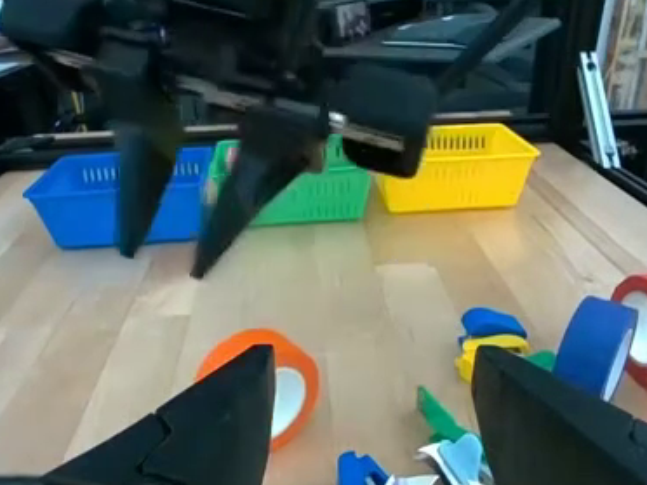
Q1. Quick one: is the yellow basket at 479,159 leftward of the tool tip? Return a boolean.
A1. false

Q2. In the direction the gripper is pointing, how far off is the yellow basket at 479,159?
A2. 42 cm in the pointing direction.

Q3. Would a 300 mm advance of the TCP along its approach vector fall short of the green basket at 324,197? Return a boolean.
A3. true

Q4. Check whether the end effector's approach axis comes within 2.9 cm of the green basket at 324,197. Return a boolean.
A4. false

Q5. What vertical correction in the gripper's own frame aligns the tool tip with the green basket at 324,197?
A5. It's 6 cm down.

